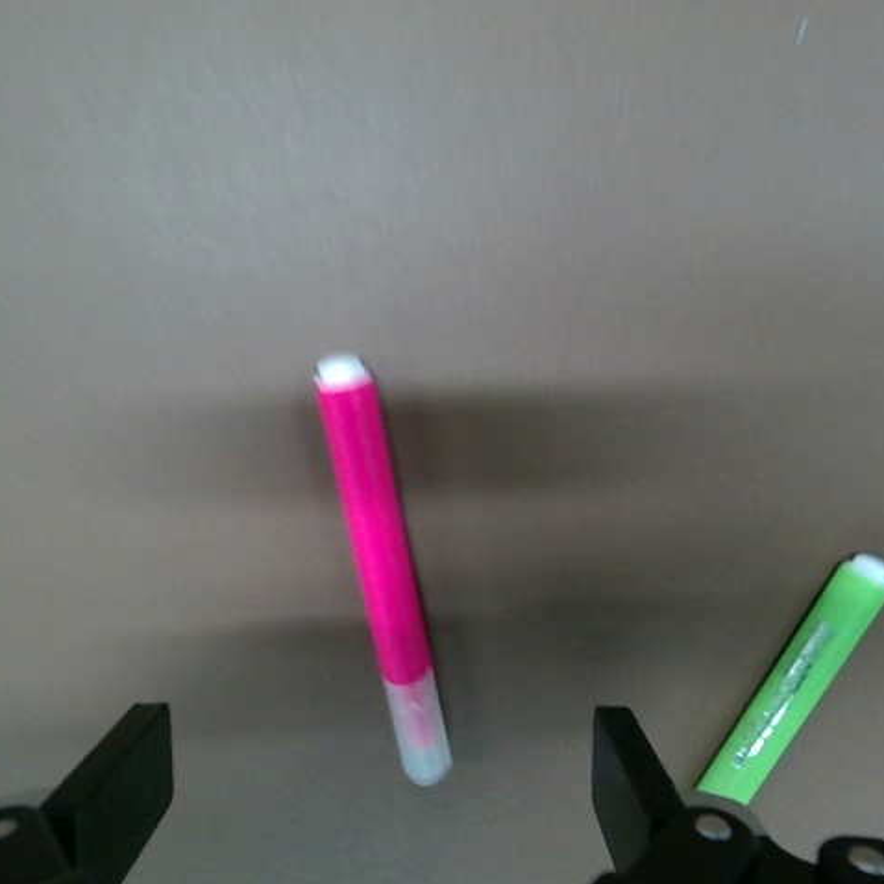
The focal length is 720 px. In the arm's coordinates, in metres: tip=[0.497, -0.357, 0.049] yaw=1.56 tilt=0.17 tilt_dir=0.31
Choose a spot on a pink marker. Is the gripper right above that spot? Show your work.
Pink marker: pixel (380, 564)
Going straight down, the gripper lands at: (385, 623)
Offset right in the picture ≈ -0.001 m
Offset up in the picture ≈ 0.018 m
Picture right, in the arm's axes = (cos(yaw), sin(yaw)) = (cos(1.56), sin(1.56)) = (0.011, 1.000)
Picture up, in the arm's axes = (-sin(yaw), cos(yaw)) = (-1.000, 0.011)
Move = offset right · picture right + offset up · picture up = -0.001 · (0.011, 1.000) + 0.018 · (-1.000, 0.011) = (-0.018, -0.001) m
Target = tip + move = (0.497, -0.357) + (-0.018, -0.001) = (0.479, -0.358) m
Length of the move = √((-0.018)² + (-0.001)²) = 0.018 m
Lined up (within 0.02 m)? 0.018 < 0.02, so yes
